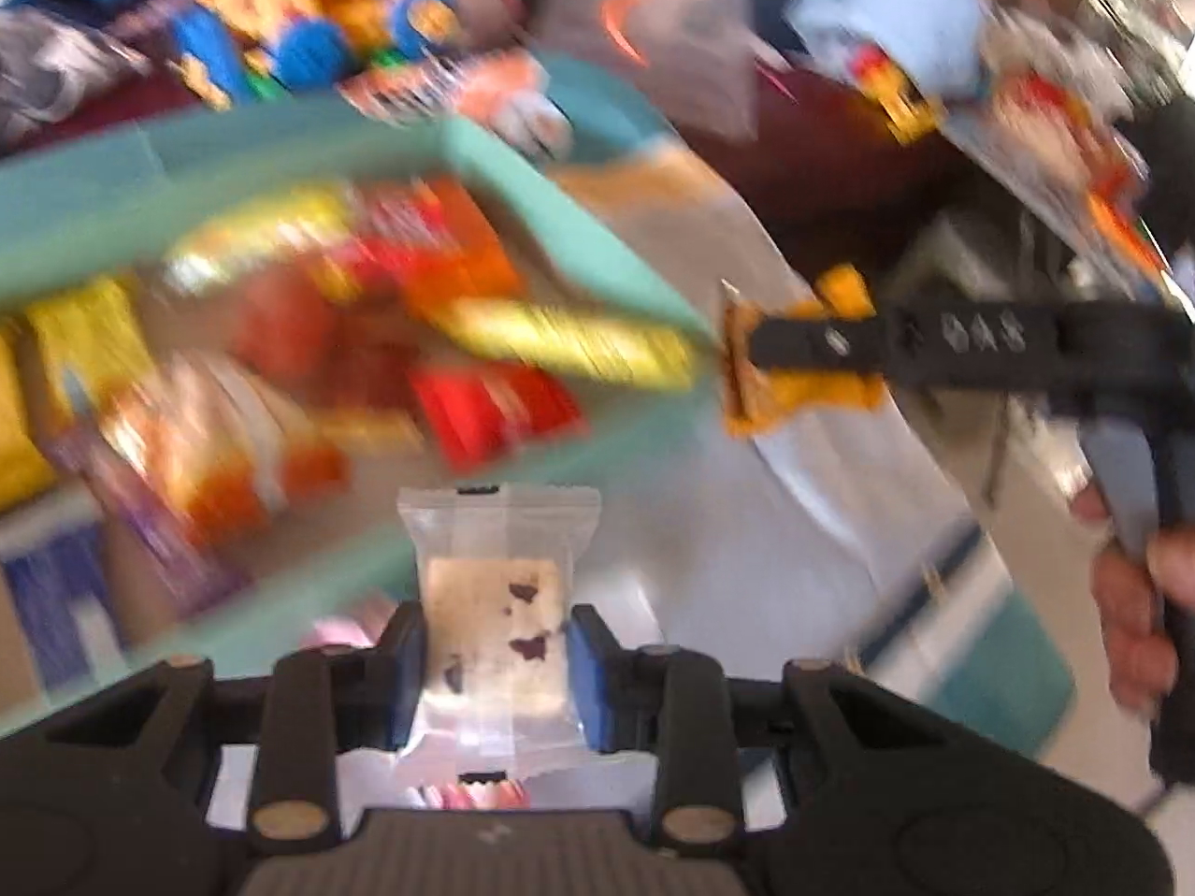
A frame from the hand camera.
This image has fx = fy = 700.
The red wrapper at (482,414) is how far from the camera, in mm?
I'd say 309 millimetres.
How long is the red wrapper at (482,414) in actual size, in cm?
I'd guess 6.6 centimetres.
